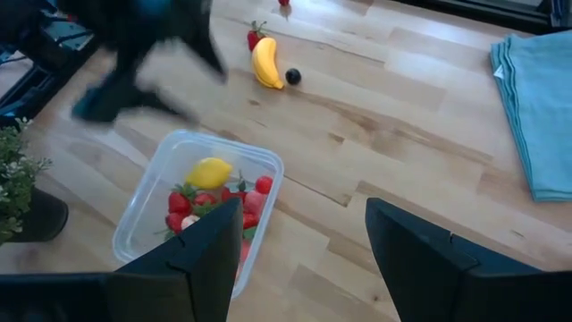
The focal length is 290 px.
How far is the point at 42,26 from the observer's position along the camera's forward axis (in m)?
0.503

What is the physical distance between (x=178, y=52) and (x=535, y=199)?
0.578 m

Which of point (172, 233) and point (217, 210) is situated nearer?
point (217, 210)

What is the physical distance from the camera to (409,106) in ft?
1.349

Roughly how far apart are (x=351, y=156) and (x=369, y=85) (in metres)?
0.119

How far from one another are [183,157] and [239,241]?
32.8 cm

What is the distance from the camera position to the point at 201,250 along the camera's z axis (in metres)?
0.066

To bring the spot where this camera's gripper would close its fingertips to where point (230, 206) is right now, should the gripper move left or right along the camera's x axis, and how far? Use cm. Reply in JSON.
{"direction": "left", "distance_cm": 2.9}

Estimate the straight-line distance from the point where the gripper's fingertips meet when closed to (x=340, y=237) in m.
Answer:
0.265

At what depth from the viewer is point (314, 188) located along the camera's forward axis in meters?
0.387

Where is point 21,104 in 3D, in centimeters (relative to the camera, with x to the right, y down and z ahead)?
(-47.9, -10.1, 52.4)

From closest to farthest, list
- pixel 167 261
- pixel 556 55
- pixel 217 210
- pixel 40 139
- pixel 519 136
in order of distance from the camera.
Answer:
pixel 167 261
pixel 217 210
pixel 519 136
pixel 556 55
pixel 40 139

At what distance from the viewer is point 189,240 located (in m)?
0.071

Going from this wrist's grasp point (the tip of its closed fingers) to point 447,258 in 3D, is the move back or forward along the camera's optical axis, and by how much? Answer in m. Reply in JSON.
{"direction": "back", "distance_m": 0.045}

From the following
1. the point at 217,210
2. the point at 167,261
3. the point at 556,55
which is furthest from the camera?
the point at 556,55

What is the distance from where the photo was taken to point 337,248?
352 millimetres

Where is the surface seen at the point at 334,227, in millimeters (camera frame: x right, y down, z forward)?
(62, 84, 362)

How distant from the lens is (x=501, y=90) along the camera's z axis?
39.3 centimetres

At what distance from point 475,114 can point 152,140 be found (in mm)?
474

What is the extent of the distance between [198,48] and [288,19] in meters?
0.270

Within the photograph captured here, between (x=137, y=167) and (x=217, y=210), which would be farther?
(x=137, y=167)

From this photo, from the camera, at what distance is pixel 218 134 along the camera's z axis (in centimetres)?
44.7

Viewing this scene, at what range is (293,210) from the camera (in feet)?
1.247

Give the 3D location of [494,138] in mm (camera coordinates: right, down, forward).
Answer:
(271, -28, 372)

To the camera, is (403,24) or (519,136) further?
(403,24)

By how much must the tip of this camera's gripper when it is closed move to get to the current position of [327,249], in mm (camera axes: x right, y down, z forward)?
(41, 91, 244)

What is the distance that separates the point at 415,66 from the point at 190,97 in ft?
1.174
